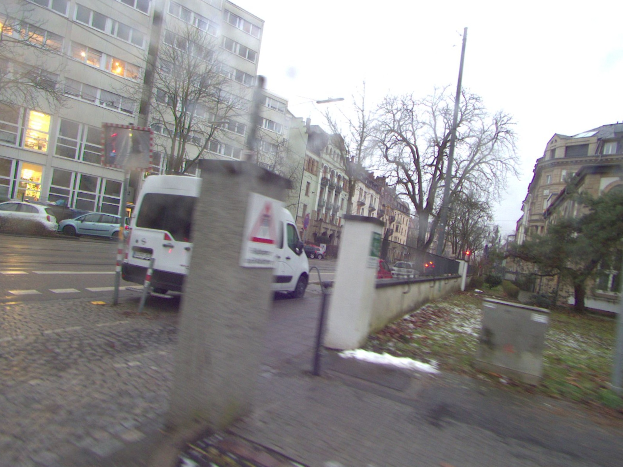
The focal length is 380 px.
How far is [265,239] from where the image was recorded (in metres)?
2.95

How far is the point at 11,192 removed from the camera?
28.2m

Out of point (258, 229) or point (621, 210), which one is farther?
point (621, 210)

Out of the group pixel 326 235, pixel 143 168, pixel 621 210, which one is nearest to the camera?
pixel 143 168

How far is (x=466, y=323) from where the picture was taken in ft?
29.6

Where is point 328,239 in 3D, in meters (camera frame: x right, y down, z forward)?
(2.53, 0.82, 57.60)

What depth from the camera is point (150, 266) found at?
7454 millimetres

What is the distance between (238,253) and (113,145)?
38.5 metres

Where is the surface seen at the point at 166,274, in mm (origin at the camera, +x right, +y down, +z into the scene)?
(-2681, 746, 7142)

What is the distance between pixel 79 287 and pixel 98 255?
22.2ft

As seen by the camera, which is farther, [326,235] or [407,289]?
[326,235]

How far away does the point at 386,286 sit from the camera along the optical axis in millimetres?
6479

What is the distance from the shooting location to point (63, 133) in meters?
33.5

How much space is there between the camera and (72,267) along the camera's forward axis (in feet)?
34.6

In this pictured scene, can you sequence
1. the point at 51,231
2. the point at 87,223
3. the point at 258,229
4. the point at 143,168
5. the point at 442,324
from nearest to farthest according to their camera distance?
the point at 258,229 < the point at 143,168 < the point at 442,324 < the point at 51,231 < the point at 87,223

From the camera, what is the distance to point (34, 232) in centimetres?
1842

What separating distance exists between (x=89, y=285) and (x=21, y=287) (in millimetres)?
1303

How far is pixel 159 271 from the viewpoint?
24.0ft

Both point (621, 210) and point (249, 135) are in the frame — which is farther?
point (621, 210)

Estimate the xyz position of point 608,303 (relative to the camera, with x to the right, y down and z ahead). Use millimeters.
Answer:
(14604, 3329, 18702)

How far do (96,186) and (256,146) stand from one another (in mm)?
37480

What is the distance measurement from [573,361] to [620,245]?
33.8 feet

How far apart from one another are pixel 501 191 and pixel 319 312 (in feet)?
93.9
